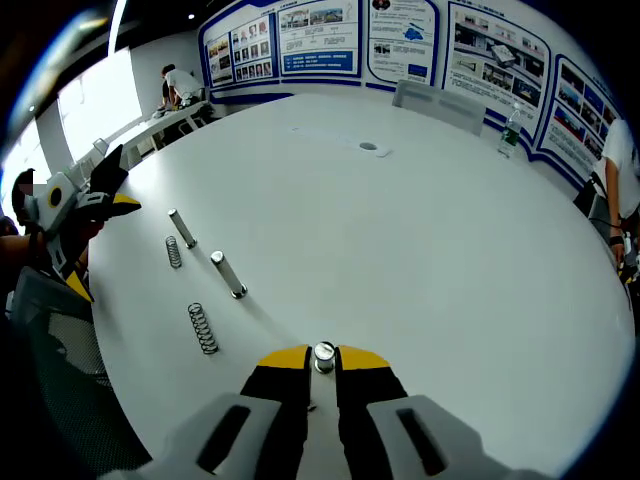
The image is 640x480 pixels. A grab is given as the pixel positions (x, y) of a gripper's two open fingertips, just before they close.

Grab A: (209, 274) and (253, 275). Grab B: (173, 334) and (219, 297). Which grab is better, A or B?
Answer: A

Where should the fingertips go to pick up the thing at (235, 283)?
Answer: [[202, 281], [260, 272]]

